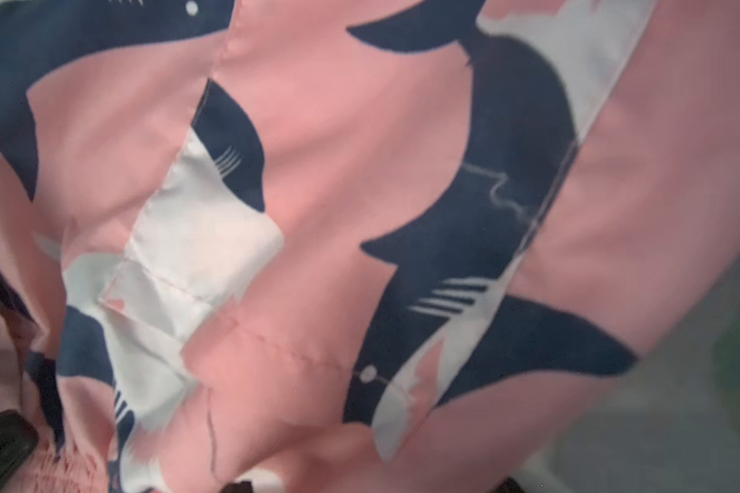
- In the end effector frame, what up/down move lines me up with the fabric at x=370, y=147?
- Up 64 millimetres
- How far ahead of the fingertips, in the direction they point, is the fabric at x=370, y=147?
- 42 millimetres
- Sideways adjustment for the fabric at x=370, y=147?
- Right 3 millimetres
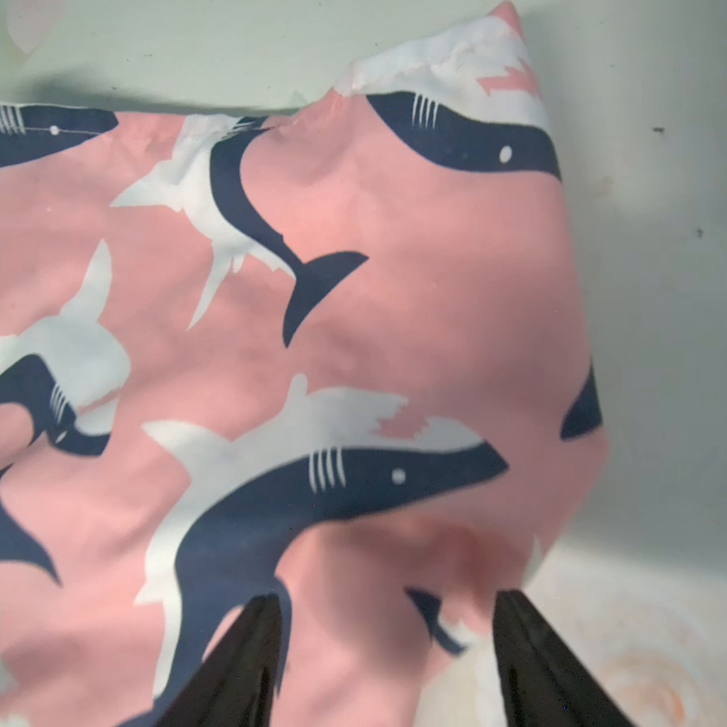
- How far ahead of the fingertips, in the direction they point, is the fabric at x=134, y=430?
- 63 millimetres
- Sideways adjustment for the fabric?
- Left 90 millimetres
